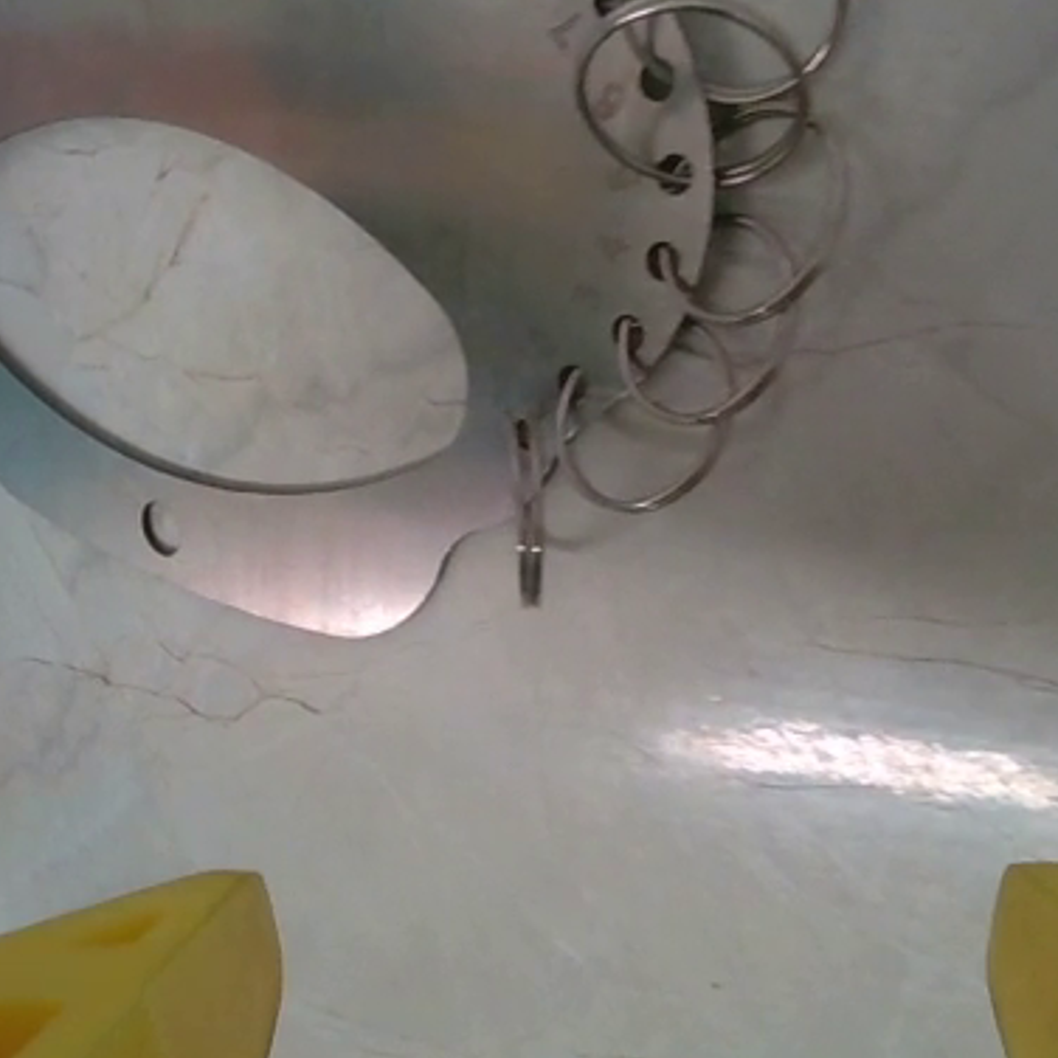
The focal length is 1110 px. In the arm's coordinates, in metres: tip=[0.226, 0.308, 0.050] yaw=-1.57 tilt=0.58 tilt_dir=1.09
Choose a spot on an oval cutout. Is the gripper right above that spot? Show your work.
Oval cutout: at (189, 299)
Spot straight below the gripper: (802, 751)
Gap right in the picture ≈ -0.095 m
Gap up in the picture ≈ 0.051 m
Picture right, in the arm's axes = (cos(yaw), sin(yaw)) = (cos(-1.57), sin(-1.57)) = (0.001, -1.000)
Picture up, in the arm's axes = (-sin(yaw), cos(yaw)) = (1.000, 0.001)
Move = gap right × picture right + gap up × picture up = -0.095 × (0.001, -1.000) + 0.051 × (1.000, 0.001) = (0.051, 0.095) m
Goal = tip + move = (0.226, 0.308) + (0.051, 0.095) = (0.277, 0.403) m
Length of the move = √(0.051² + 0.095²) = 0.108 m
Lined up (within 0.02 m)? 0.108 ≥ 0.02, so no
